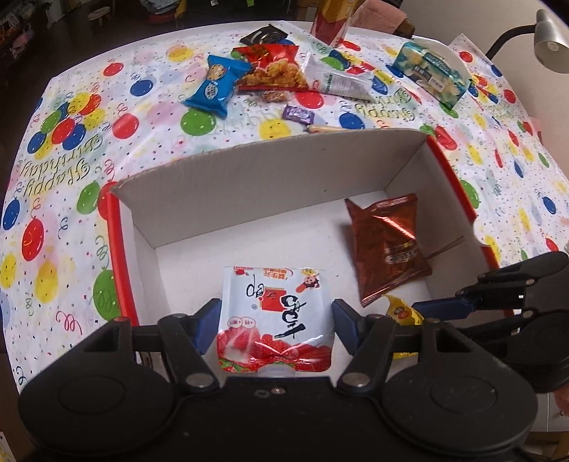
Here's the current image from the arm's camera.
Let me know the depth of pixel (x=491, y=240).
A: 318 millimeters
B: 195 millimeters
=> A
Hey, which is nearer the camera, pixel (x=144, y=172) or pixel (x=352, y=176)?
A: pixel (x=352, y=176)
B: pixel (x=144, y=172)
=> B
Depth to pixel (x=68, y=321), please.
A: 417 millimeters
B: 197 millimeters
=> B
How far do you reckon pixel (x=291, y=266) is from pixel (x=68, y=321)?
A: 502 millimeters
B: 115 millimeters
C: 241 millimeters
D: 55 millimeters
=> C
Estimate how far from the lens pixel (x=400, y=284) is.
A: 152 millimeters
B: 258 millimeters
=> B
